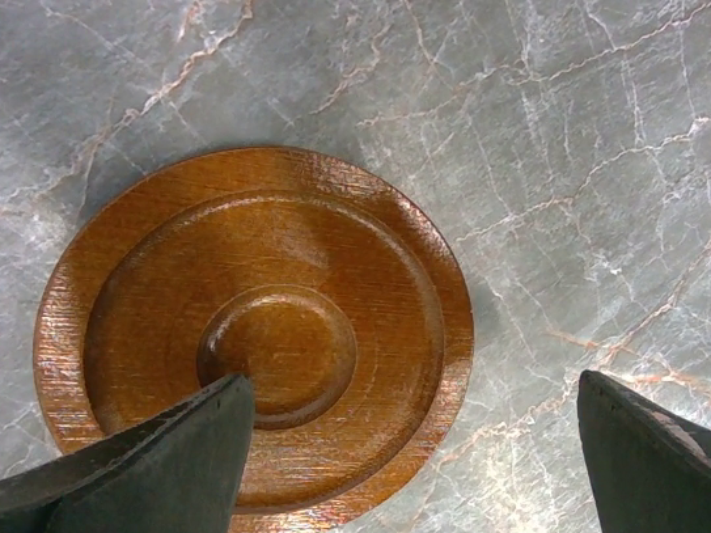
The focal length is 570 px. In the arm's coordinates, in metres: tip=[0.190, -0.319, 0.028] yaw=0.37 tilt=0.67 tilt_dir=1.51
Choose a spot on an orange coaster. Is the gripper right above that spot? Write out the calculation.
Orange coaster: at (265, 269)
Where the gripper would land: (397, 368)
Gap right in the image: about -0.034 m
Gap up in the image: about 0.031 m
Image right, in the arm's axes = (cos(yaw), sin(yaw)) = (cos(0.37), sin(0.37)) = (0.932, 0.362)
Image up, in the arm's axes = (-sin(yaw), cos(yaw)) = (-0.362, 0.932)
Move = gap right * image right + gap up * image up = -0.034 * (0.932, 0.362) + 0.031 * (-0.362, 0.932) = (-0.043, 0.017) m
Goal = tip + move = (0.190, -0.319) + (-0.043, 0.017) = (0.147, -0.302) m
Length of the move = sqrt((-0.043)^2 + 0.017^2) = 0.046 m
Lined up (within 0.02 m)? 0.046 >= 0.02, so no
